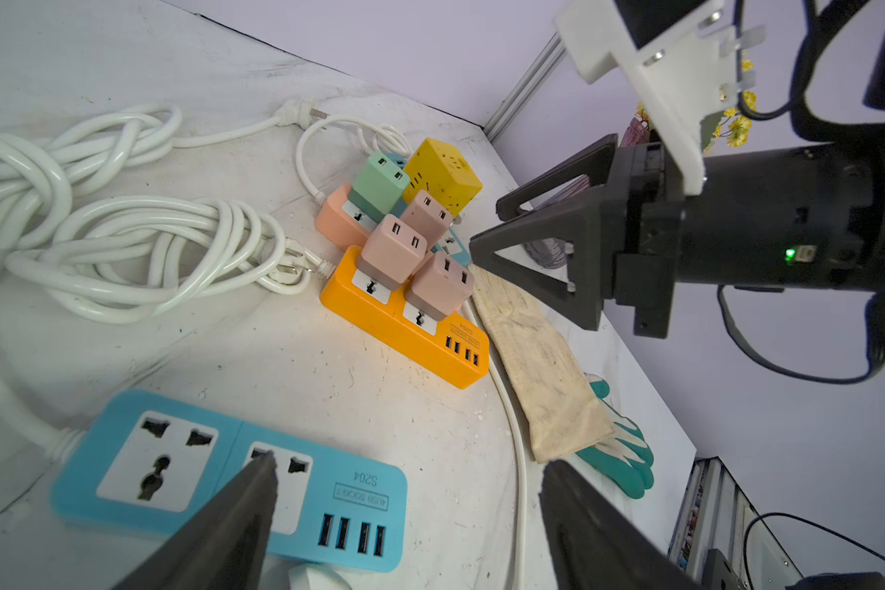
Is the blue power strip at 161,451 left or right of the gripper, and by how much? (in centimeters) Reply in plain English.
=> The lateral offset of the blue power strip at 161,451 from the gripper fingertips is 11.4 cm to the left.
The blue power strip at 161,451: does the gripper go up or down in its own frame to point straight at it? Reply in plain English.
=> For pointing at the blue power strip at 161,451, the required vertical shift in the tool frame is down.
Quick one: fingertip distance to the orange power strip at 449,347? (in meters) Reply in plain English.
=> Right now, the orange power strip at 449,347 is 0.197 m from the gripper tips.
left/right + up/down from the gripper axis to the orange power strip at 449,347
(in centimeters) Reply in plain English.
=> Aligning the claw with the orange power strip at 449,347 in the gripper's own frame takes 3.1 cm to the right and 8.4 cm down.
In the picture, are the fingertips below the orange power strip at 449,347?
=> Yes.
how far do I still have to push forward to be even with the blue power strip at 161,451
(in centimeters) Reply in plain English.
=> Depth-wise, along the approach, the blue power strip at 161,451 lies in front of the fingers by 4.1 cm.
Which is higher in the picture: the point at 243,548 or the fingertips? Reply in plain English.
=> In the picture, the fingertips appear higher than the point at 243,548.
